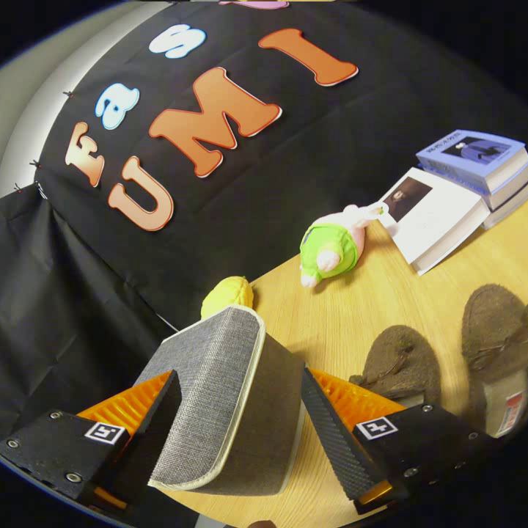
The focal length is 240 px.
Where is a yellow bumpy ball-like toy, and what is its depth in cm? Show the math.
Location: (232, 292)
Edge pixels: (203, 301), (251, 290)
Apparent span = √((251 − 203)² + (301 − 290)²) = 49 px
Real span ≈ 13.0 cm
Distance = focal length × real span / apparent span = 240 × 13.0 / 49 = 63.7 cm
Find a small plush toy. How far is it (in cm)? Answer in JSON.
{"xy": [333, 239], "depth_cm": 38.3}
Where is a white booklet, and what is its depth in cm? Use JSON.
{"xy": [437, 211], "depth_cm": 26.7}
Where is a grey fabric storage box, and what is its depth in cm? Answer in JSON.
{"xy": [254, 453], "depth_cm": 16.7}
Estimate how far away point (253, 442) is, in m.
0.174
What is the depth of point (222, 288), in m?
0.604
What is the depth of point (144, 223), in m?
0.885
